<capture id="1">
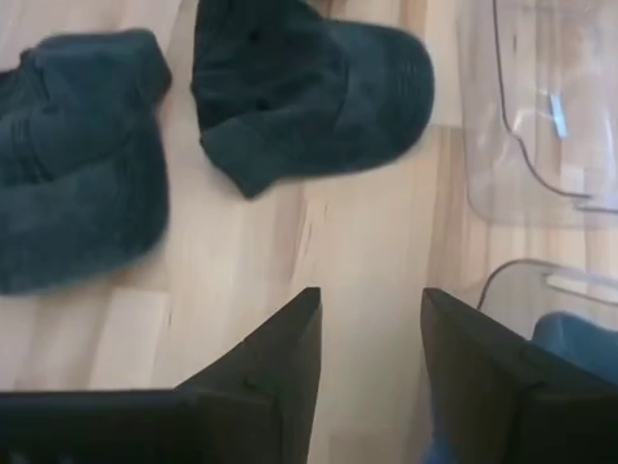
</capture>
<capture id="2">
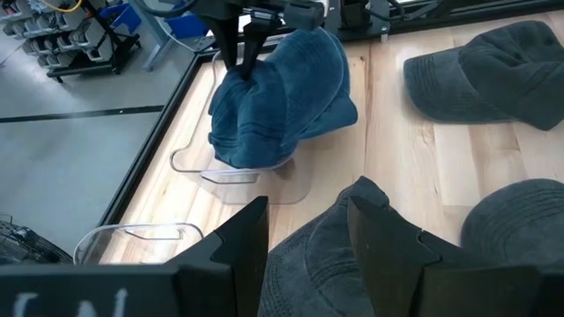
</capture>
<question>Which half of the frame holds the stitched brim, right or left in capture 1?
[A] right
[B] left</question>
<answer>B</answer>
